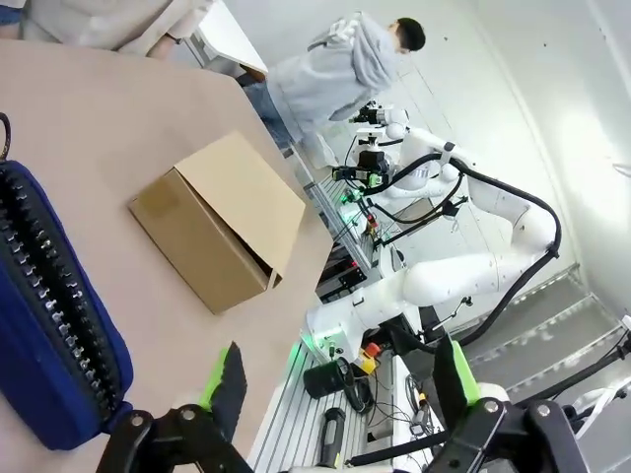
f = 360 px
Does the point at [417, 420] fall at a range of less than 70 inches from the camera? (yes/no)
Yes
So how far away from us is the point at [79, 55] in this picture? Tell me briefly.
15.5 inches from the camera.
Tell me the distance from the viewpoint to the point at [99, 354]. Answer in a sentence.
I'd estimate 7.1 inches.
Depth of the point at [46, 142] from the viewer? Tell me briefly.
11.9 inches, roughly.
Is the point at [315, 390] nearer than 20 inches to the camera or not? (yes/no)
No
